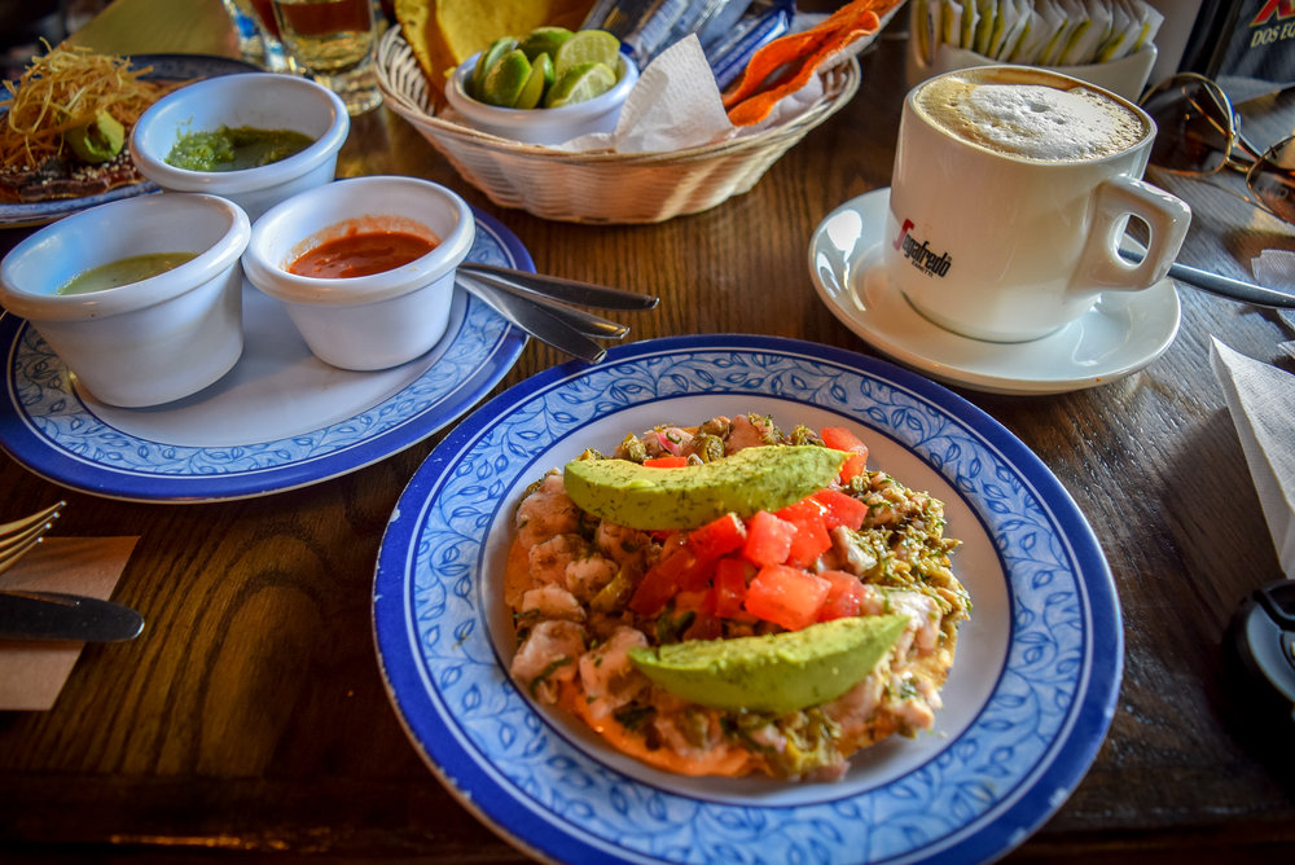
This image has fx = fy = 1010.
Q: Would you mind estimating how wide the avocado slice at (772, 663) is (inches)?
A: 0.9 inches
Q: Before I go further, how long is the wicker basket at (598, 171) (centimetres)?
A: My estimate is 22.2 centimetres.
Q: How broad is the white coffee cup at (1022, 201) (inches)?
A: Roughly 4.1 inches.
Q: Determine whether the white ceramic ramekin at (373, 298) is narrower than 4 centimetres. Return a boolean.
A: false
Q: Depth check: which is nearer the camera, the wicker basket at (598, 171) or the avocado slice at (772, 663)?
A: The avocado slice is closer.
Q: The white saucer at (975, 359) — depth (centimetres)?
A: Depth: 41.1 centimetres.
